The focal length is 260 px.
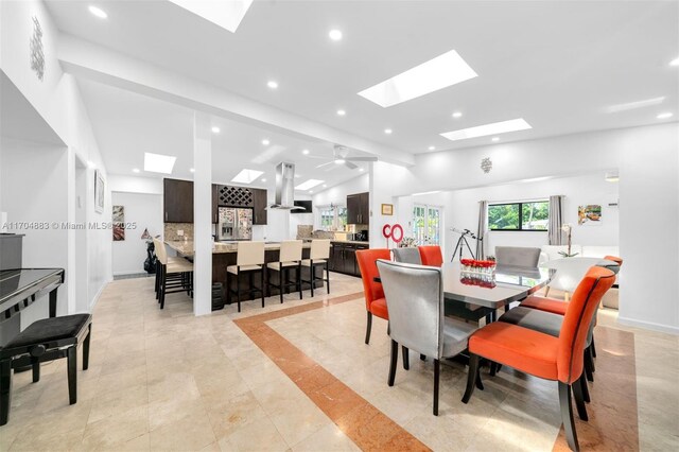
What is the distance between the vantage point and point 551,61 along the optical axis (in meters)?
2.36

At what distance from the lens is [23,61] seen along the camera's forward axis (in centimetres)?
157

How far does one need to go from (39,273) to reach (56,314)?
2.07 ft

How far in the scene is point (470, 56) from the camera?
2.38 metres

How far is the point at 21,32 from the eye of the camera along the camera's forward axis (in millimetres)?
1554

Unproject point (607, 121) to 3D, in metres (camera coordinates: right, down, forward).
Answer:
(3.45, -1.35, 3.37)

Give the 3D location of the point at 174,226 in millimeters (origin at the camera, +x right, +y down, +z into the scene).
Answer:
(-4136, 13, 6559)

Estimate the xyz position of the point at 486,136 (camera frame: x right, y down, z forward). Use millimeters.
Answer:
(2400, -1465, 4273)

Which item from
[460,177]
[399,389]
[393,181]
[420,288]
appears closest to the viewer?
[420,288]

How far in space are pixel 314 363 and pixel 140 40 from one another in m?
3.22

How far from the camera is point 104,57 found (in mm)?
2385

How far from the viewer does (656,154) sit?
328cm

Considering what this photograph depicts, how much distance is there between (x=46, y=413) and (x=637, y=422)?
3.77 m

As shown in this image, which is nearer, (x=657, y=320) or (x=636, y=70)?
(x=636, y=70)

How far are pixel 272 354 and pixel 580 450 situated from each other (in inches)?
88.1

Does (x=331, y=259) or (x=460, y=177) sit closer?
(x=460, y=177)

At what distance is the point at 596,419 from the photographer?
1.66 metres

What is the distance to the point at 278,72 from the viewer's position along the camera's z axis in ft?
8.89

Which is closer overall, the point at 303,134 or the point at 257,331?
the point at 257,331

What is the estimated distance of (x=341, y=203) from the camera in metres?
9.05

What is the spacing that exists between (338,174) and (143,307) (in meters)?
5.69

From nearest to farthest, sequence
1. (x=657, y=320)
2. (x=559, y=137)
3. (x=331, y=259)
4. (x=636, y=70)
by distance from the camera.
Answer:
(x=636, y=70) → (x=657, y=320) → (x=559, y=137) → (x=331, y=259)

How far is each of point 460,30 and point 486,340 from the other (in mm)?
2313
